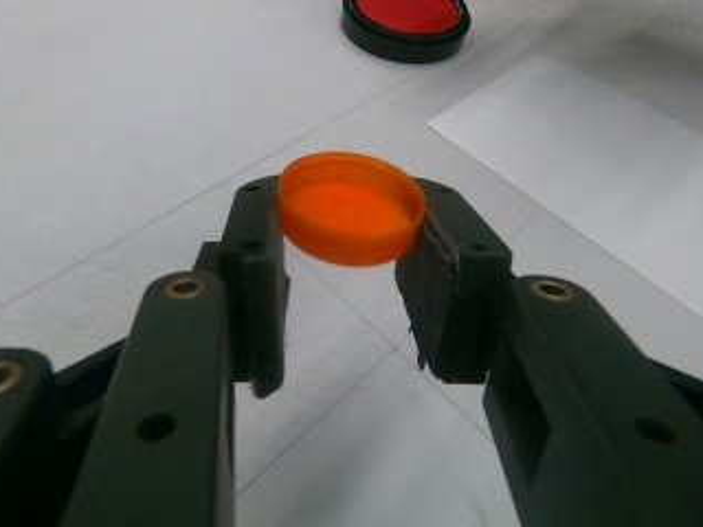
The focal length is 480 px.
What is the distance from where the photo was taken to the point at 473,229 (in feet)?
0.31

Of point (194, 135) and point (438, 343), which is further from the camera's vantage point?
point (194, 135)

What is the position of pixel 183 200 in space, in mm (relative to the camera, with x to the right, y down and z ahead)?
(-64, -24, 177)

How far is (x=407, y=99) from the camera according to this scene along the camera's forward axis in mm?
233

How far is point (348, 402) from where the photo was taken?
0.472 ft

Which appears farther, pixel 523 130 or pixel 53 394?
pixel 523 130

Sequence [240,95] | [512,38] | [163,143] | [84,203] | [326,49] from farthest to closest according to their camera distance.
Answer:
[512,38] → [326,49] → [240,95] → [163,143] → [84,203]

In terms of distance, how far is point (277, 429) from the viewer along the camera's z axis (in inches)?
5.35

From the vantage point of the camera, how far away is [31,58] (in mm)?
209

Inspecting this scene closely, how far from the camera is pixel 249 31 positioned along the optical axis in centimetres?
24.6

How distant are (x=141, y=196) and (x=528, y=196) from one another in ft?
0.51

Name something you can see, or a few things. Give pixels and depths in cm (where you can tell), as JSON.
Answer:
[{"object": "red disc", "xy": [407, 23], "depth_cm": 24.8}, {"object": "shallow orange cap", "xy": [350, 207]}]

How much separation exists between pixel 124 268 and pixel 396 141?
0.414ft

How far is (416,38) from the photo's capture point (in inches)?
9.48

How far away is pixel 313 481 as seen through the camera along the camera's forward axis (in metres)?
0.13

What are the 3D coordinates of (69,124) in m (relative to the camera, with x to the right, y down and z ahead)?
(-0.119, -0.059, 0.190)

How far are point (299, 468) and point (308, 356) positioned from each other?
0.03m

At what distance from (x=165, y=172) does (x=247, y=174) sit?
0.105 feet
